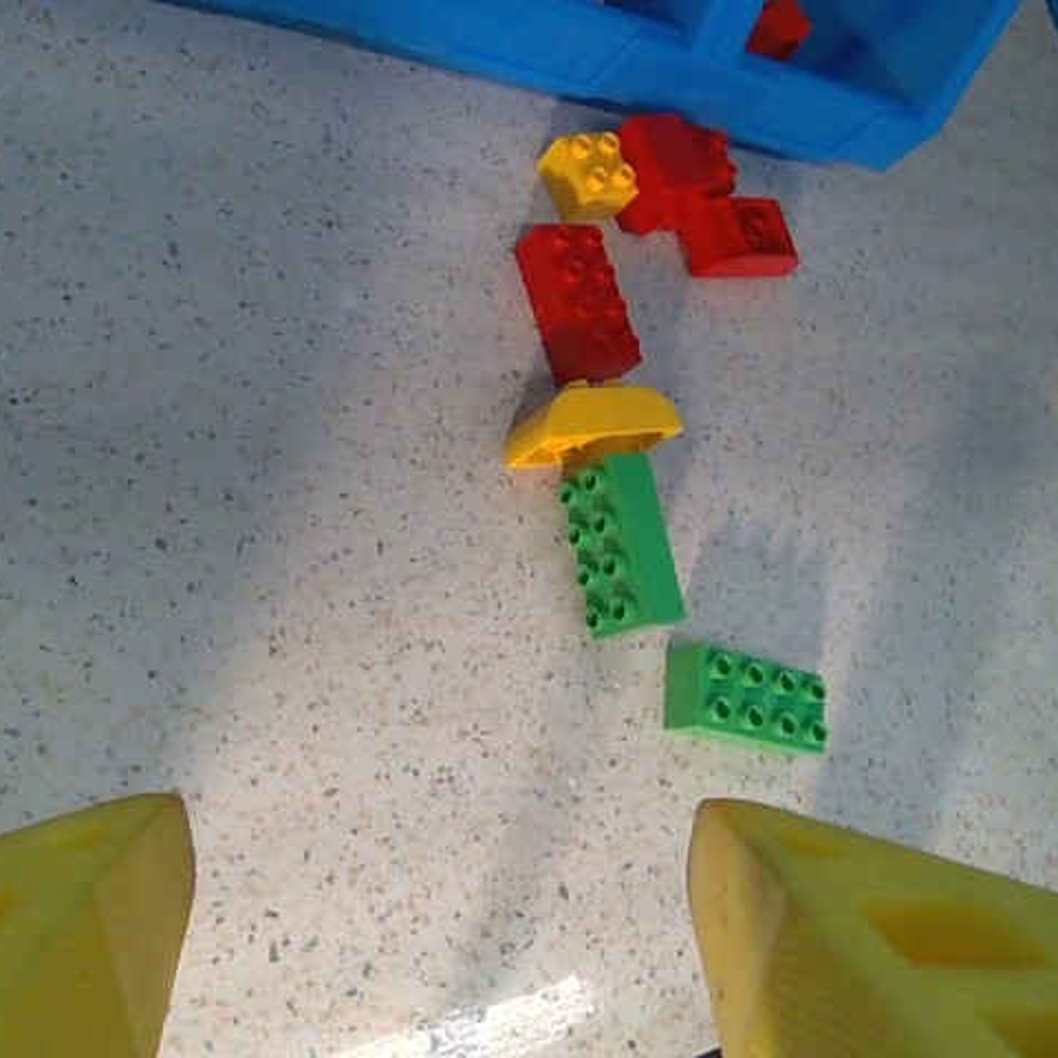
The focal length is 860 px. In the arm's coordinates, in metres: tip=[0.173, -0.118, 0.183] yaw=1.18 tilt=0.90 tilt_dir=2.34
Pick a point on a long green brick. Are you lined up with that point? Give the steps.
Long green brick: at (620, 543)
Where the gripper would land if it went straight down: (164, 827)
Offset right in the image ~ 0.144 m
Offset up in the image ~ 0.097 m
Image right, in the arm's axes = (cos(yaw), sin(yaw)) = (cos(1.18), sin(1.18)) = (0.381, 0.925)
Image up, in the arm's axes = (-sin(yaw), cos(yaw)) = (-0.925, 0.381)
Move = offset right * image right + offset up * image up = 0.144 * (0.381, 0.925) + 0.097 * (-0.925, 0.381) = (-0.035, 0.170) m
Target = tip + move = (0.173, -0.118) + (-0.035, 0.170) = (0.138, 0.052) m
Length of the move = sqrt((-0.035)**2 + 0.170**2) = 0.174 m
Lined up (within 0.02 m)? 0.174 >= 0.02, so no
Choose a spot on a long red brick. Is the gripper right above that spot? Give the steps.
Long red brick: at (578, 300)
Where the gripper would land if it went straight down: (164, 827)
Offset right in the image ~ 0.134 m
Offset up in the image ~ 0.196 m
Image right, in the arm's axes = (cos(yaw), sin(yaw)) = (cos(1.18), sin(1.18)) = (0.381, 0.925)
Image up, in the arm's axes = (-sin(yaw), cos(yaw)) = (-0.925, 0.381)
Move = offset right * image right + offset up * image up = 0.134 * (0.381, 0.925) + 0.196 * (-0.925, 0.381) = (-0.130, 0.199) m
Target = tip + move = (0.173, -0.118) + (-0.130, 0.199) = (0.043, 0.081) m
Length of the move = sqrt((-0.130)**2 + 0.199**2) = 0.238 m
Lined up (within 0.02 m)? 0.238 >= 0.02, so no
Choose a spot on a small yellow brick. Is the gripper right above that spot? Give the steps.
Small yellow brick: at (587, 170)
Where the gripper would land if it went straight down: (164, 827)
Offset right in the image ~ 0.144 m
Offset up in the image ~ 0.265 m
Image right, in the arm's axes = (cos(yaw), sin(yaw)) = (cos(1.18), sin(1.18)) = (0.381, 0.925)
Image up, in the arm's axes = (-sin(yaw), cos(yaw)) = (-0.925, 0.381)
Move = offset right * image right + offset up * image up = 0.144 * (0.381, 0.925) + 0.265 * (-0.925, 0.381) = (-0.190, 0.234) m
Target = tip + move = (0.173, -0.118) + (-0.190, 0.234) = (-0.017, 0.116) m
Length of the move = sqrt((-0.190)**2 + 0.234**2) = 0.301 m
Lined up (within 0.02 m)? 0.301 >= 0.02, so no
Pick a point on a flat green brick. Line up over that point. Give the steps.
Flat green brick: at (746, 697)
Where the gripper would land if it went straight down: (164, 827)
Offset right in the image ~ 0.204 m
Offset up in the image ~ 0.047 m
Image right, in the arm's axes = (cos(yaw), sin(yaw)) = (cos(1.18), sin(1.18)) = (0.381, 0.925)
Image up, in the arm's axes = (-sin(yaw), cos(yaw)) = (-0.925, 0.381)
Move = offset right * image right + offset up * image up = 0.204 * (0.381, 0.925) + 0.047 * (-0.925, 0.381) = (0.034, 0.207) m
Target = tip + move = (0.173, -0.118) + (0.034, 0.207) = (0.207, 0.089) m
Length of the move = sqrt(0.034**2 + 0.207**2) = 0.210 m
Lined up before moving (within 0.02 m)? 0.210 >= 0.02, so no
